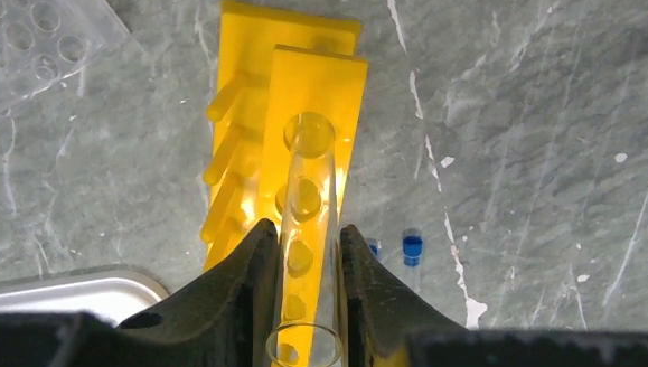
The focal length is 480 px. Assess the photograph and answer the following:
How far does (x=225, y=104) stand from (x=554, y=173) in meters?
0.212

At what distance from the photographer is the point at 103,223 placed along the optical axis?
0.332 metres

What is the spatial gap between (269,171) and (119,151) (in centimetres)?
14.7

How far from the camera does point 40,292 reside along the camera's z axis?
0.344 meters

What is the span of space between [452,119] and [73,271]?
0.284 meters

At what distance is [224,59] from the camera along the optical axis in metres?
0.271

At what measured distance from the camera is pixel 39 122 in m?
0.300

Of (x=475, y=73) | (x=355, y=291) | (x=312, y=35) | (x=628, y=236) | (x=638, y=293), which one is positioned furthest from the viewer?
(x=638, y=293)

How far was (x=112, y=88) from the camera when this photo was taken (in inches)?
11.44

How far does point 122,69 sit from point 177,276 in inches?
5.90

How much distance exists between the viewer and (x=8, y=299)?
1.136ft

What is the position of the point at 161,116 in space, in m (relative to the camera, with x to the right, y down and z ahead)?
(-0.100, -0.041, 0.298)

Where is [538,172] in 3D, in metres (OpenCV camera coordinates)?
(0.140, -0.007, 0.311)

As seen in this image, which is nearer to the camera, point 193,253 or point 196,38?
point 196,38

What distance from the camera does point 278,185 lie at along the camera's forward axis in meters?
0.211

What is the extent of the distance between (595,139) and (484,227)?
0.296 feet

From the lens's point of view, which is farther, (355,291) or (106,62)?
(106,62)

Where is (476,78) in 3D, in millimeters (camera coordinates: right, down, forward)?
(91, -62, 285)

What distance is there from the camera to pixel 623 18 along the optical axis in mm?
268

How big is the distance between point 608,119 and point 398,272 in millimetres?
169

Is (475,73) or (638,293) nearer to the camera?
(475,73)

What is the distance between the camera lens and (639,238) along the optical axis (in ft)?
1.088

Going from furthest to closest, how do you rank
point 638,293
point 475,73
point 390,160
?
point 638,293 > point 390,160 > point 475,73
